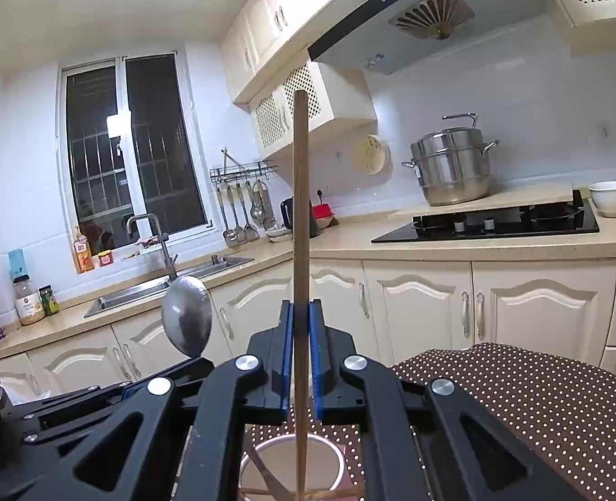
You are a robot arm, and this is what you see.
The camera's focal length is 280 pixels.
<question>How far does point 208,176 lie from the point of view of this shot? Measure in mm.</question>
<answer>1586 mm</answer>
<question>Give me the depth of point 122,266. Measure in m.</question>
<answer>1.29 m</answer>
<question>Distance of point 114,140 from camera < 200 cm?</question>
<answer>Yes</answer>
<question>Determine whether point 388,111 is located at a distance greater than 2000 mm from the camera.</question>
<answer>No</answer>
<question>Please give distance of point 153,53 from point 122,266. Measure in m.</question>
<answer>1.39 m</answer>
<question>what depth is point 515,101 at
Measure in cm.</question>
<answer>75 cm</answer>
